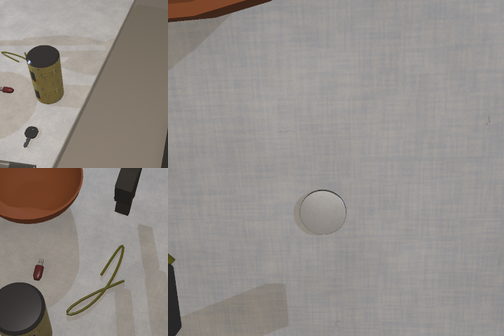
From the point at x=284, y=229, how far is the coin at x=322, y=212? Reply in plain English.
It's about 0.021 meters.
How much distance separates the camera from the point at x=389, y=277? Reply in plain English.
0.150 meters or so.
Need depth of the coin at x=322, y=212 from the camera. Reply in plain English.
It's about 0.142 meters away.
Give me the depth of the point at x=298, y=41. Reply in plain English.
0.129 meters.
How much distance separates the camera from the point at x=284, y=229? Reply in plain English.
Approximately 0.148 meters.
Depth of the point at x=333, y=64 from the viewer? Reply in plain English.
Depth: 0.130 meters.
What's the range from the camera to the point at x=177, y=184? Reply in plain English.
It's roughly 0.146 meters from the lens.
